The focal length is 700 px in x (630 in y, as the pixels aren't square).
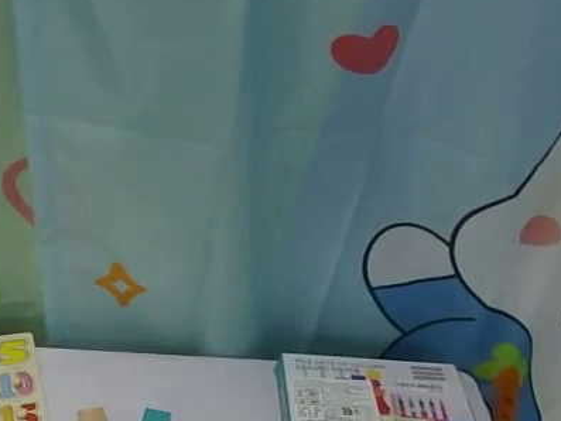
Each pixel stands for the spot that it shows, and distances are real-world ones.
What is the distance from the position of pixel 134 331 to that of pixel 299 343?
220 mm

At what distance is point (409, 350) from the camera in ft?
3.062

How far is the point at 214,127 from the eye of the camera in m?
0.641

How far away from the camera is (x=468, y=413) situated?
809 millimetres

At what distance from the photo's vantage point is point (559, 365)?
76.1 centimetres

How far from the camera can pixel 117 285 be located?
0.798 metres

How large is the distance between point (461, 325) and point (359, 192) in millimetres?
259

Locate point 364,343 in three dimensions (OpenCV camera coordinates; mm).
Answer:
(110, 196, 924)

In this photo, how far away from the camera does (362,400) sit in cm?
79.3

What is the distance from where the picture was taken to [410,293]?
0.880 metres

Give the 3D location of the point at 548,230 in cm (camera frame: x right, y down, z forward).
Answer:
(28.2, 2.8, 79.6)

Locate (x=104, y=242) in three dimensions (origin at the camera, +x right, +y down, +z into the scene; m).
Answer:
(-0.193, 0.039, 0.756)

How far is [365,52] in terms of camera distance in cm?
67.2

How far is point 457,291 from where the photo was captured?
850 millimetres
